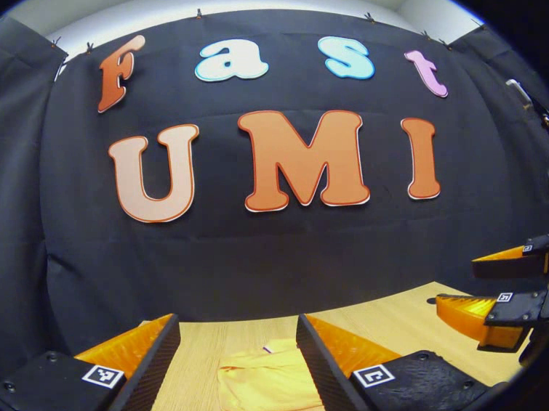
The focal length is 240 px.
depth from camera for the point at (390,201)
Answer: 28.2 in
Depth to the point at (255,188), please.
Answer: 26.2 in
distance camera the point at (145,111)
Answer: 24.0 in
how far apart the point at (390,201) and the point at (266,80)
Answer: 23.8 in
